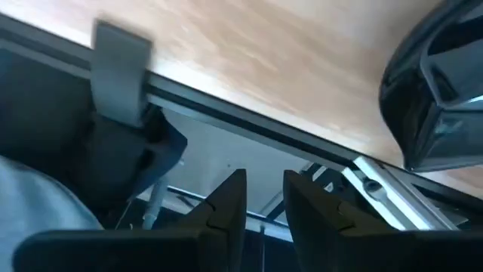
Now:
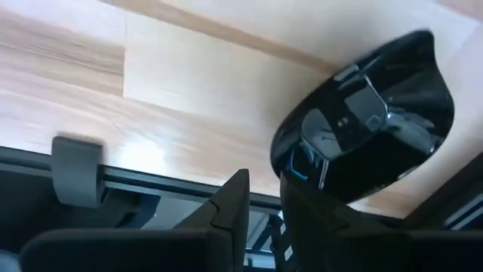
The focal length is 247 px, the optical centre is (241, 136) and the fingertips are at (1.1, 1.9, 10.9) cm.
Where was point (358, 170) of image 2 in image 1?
out of view
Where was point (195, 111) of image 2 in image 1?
[284, 4]
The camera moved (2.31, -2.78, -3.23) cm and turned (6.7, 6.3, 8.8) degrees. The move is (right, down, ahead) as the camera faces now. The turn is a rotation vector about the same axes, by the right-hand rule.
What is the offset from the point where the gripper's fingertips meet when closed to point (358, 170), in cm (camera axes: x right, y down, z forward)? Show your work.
Match in image 1: out of view, so can't triangulate
Estimated depth ≈ 12.5 cm
Right of the camera = (x − centre x) × depth ÷ focal length = (358 − 241) × 12.5 ÷ 247 = 5.9 cm
Down from the camera = (y − centre y) × depth ÷ focal length = (170 − 136) × 12.5 ÷ 247 = 1.7 cm
From the fingertips = (right, down, depth) − fingertips = (5.9, 1.7, 12.5) − (1.1, 1.9, 10.9) = (4.8, -0.2, 1.6) cm
Between the fingers? no
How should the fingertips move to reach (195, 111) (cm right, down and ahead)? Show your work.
Match in image 1: (284, 4)
Lens distortion: small
Corrected for the turn = (284, 4) rotated by (-6.7, -6.3, -8.8) degrees = (238, 37)
Parallax in y = 37 − 111 = -74 px
Pixels from centre = 37 − 136 = -99 px
Depth = (focal length × move down − pixels from centre × move ahead) ÷ parallax = (247 × (-2.78) − (-99) × (-3.23)) ÷ (-74) = (-686.66 − 319.77) ÷ (-74) = -1006.43 ÷ (-74) = 13.6 cm
Right of the camera = (x − centre x) × depth ÷ focal length = (195 − 241) × 13.6 ÷ 247 = -2.5 cm
Down from the camera = (y − centre y) × depth ÷ focal length = (111 − 136) × 13.6 ÷ 247 = -1.4 cm
From the fingertips = (right, down, depth) − fingertips = (-2.5, -1.4, 13.6) − (1.1, 1.9, 10.9) = (-3.6, -3.3, 2.7) cm
Between the fingers? no
